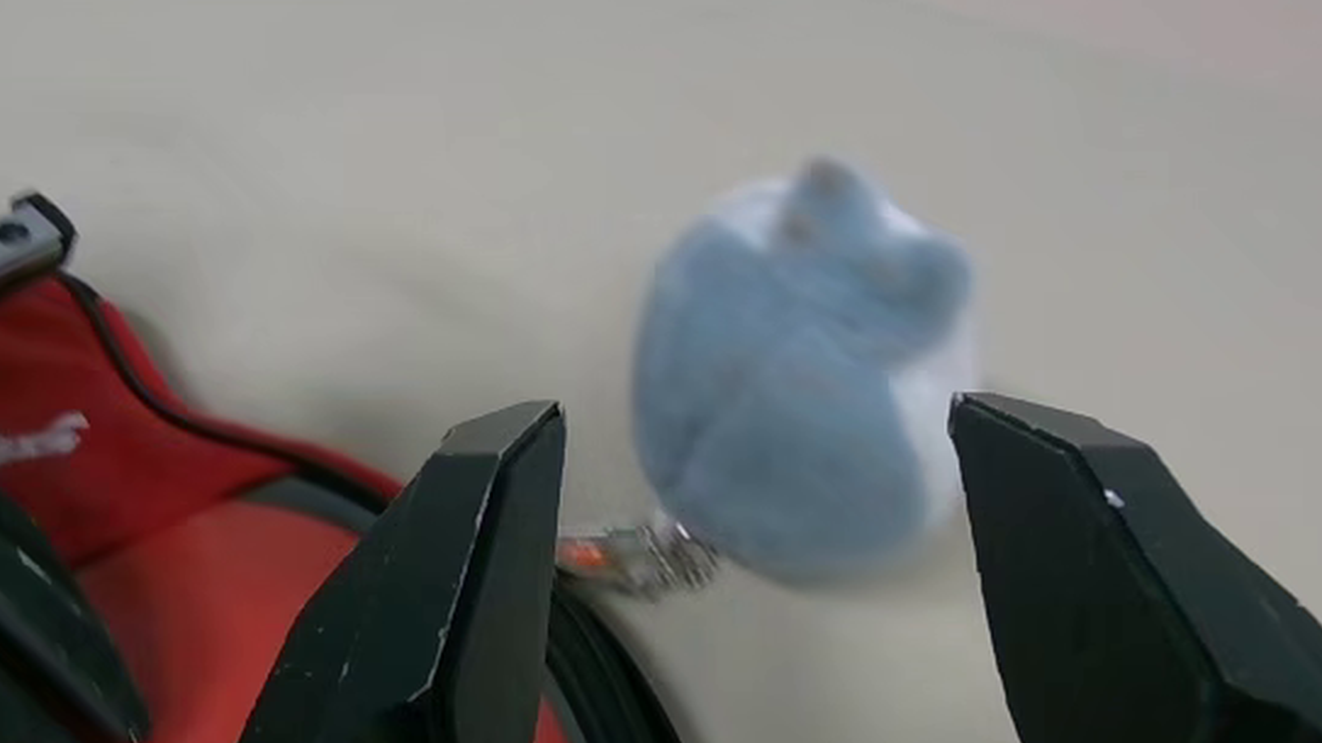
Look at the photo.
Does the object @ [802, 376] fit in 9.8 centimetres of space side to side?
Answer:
Yep
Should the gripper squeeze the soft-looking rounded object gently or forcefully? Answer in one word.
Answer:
Gently
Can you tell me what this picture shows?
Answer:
A blurry, soft-looking blue and white object sits on a pale surface between two dark gripper fingers, with a red item with black edging at the lower left.
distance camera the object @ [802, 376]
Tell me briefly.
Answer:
The depth is 17.1 centimetres.
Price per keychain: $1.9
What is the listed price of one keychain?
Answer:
The listed price of one keychain is $1.9.
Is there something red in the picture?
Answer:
Yes, there is.
